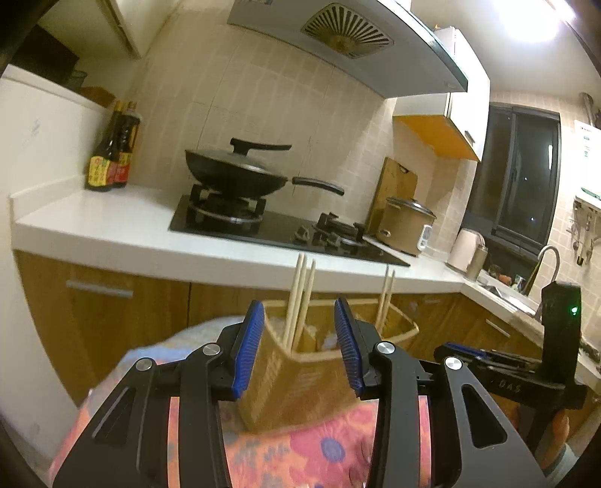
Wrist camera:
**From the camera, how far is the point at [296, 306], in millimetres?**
217 millimetres

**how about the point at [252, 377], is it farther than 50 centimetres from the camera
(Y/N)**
N

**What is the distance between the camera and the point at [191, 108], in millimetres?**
695 millimetres

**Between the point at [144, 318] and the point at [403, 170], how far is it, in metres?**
1.399 metres

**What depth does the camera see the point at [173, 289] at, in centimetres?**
34.7 centimetres

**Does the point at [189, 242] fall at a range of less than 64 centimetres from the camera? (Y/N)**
Y

